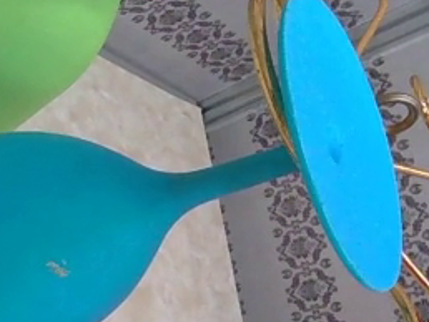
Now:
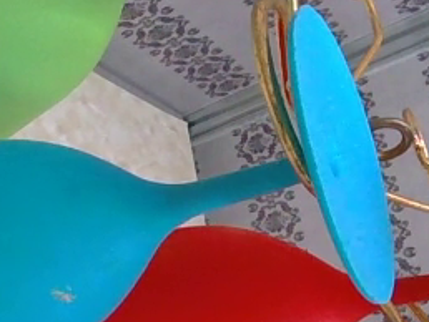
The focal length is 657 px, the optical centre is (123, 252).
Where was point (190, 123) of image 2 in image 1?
[204, 109]
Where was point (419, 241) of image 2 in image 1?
out of view
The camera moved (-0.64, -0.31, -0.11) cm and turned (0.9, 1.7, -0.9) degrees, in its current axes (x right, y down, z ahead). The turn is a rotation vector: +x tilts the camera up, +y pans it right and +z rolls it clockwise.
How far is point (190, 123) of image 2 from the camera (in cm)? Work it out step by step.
Match in image 1: (204, 109)
Lens distortion: small
Without the rotation = (204, 109) rotated by (-0.9, -1.7, 0.9) degrees = (186, 121)
Parallax in x = 186 - 190 = -4 px, too small to triangulate
Depth by eye ≈ 97.5 cm
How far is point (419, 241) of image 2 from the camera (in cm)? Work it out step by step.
Match in image 1: out of view, so can't triangulate
Depth by eye ≈ 80.0 cm
